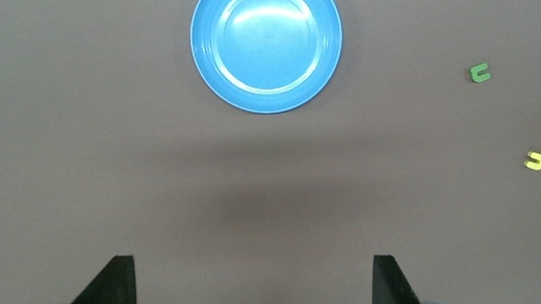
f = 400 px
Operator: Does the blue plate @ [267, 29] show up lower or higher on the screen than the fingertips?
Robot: higher
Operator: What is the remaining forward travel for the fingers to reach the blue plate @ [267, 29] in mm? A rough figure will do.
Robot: about 392 mm
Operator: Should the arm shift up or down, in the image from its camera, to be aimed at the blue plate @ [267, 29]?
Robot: up
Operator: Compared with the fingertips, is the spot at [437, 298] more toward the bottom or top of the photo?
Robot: bottom
